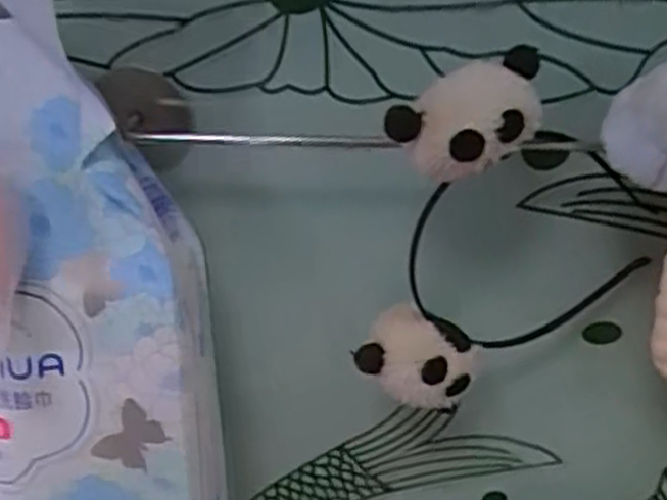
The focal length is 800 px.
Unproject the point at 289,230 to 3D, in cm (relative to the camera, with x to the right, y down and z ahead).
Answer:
(-2.5, -1.1, 45.9)

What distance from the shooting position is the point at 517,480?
0.490 metres

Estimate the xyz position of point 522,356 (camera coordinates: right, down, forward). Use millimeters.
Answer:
(108, 61, 454)

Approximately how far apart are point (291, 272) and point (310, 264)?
0.048ft

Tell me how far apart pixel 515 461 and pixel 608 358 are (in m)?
0.087

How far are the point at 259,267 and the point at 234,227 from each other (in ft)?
0.137

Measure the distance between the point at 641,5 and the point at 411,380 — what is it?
21.4 cm

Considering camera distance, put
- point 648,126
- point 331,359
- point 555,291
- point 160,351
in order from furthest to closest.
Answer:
1. point 331,359
2. point 555,291
3. point 160,351
4. point 648,126

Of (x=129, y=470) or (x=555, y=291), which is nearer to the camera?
(x=129, y=470)

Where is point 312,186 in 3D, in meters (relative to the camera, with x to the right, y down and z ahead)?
(-0.011, -0.033, 0.417)

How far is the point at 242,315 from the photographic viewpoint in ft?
1.759

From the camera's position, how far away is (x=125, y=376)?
0.388 metres

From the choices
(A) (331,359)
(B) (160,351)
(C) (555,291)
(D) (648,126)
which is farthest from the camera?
(A) (331,359)

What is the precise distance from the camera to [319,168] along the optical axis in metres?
0.400

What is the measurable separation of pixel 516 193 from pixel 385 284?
0.362 ft

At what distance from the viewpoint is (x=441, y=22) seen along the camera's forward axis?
1.318 ft

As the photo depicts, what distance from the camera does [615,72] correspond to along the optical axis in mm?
395

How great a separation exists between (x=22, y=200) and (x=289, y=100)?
140 mm

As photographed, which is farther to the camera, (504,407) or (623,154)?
(504,407)

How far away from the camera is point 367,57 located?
0.392 meters

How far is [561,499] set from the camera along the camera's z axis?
1.617ft

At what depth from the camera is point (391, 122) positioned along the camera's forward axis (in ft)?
1.072
